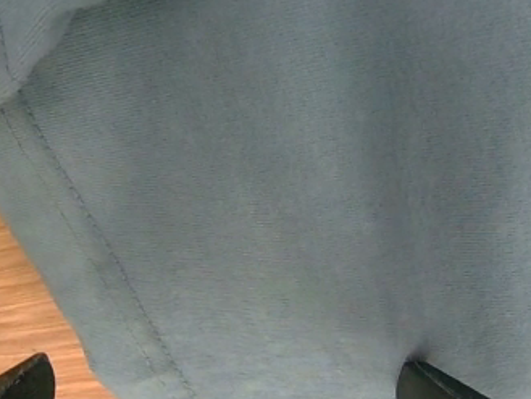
[request] What is the remaining forward travel for the fingers to reach the cloth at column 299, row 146?
[reply] 2.3 cm
[request] Is the cloth left or right of the robot hand?
Options: right | left
[reply] right
